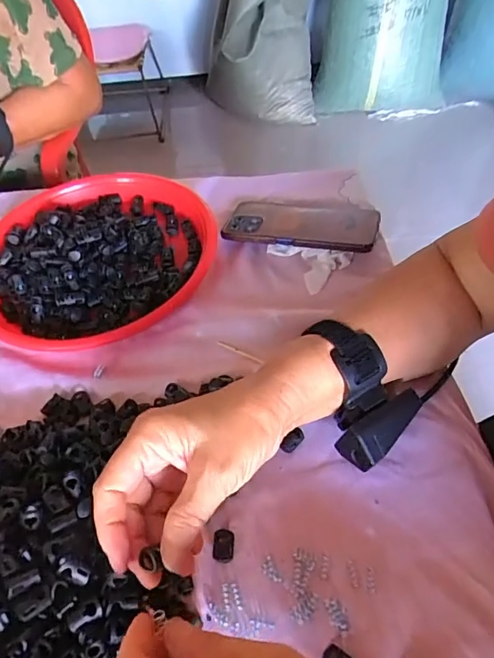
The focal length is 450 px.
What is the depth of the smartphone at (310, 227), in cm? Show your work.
Opposite edges: (229, 218), (378, 232)
Actual size parallel to the image plane ≈ 16.6 cm
Size in pixels = √((378 − 229)² + (232 − 218)²) = 150 px
Depth = focal length × actual size / size in pixels = 450 × 16.6 / 150 = 49.8 cm
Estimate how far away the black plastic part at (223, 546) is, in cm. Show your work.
Opposite edges: (225, 528), (222, 563)
Actual size parallel to the image plane ≈ 2.4 cm
Size in pixels = √((225 − 222)² + (563 − 528)²) = 35 px
Depth = focal length × actual size / size in pixels = 450 × 2.4 / 35 = 30.9 cm
